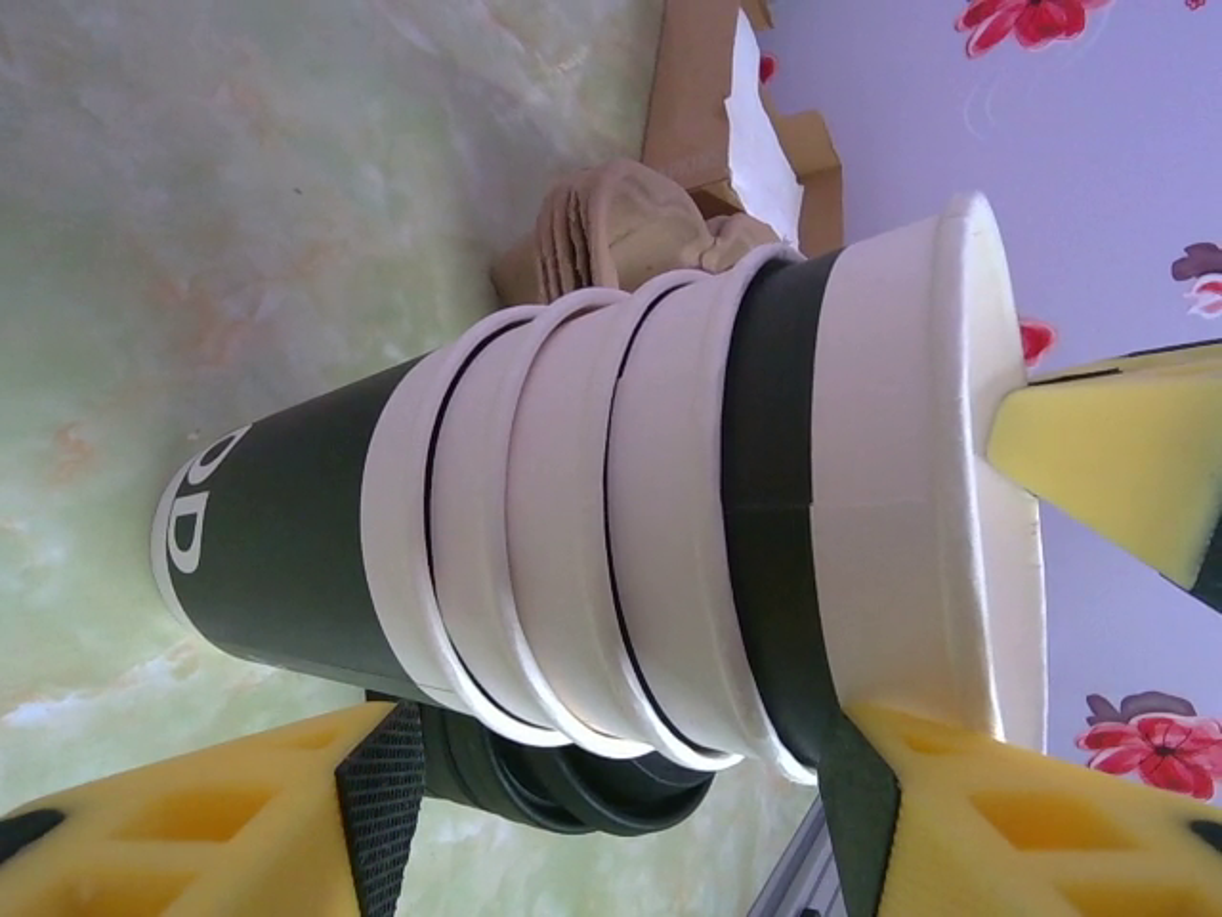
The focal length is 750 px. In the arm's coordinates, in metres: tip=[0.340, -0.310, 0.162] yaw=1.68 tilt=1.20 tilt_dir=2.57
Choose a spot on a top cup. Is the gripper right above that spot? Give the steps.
Top cup: pixel (896, 476)
Where the gripper would land: (76, 681)
Gap right in the picture: about -0.002 m
Gap up in the picture: about 0.023 m
Picture right, in the arm's axes = (cos(yaw), sin(yaw)) = (cos(1.68), sin(1.68)) = (-0.109, 0.994)
Picture up, in the arm's axes = (-sin(yaw), cos(yaw)) = (-0.994, -0.109)
Move = gap right * picture right + gap up * picture up = -0.002 * (-0.109, 0.994) + 0.023 * (-0.994, -0.109) = (-0.023, -0.004) m
Target = tip + move = (0.340, -0.310) + (-0.023, -0.004) = (0.317, -0.314) m
Distance to move = sqrt((-0.023)^2 + (-0.004)^2) = 0.023 m
Lined up (within 0.02 m)? 0.023 >= 0.02, so no
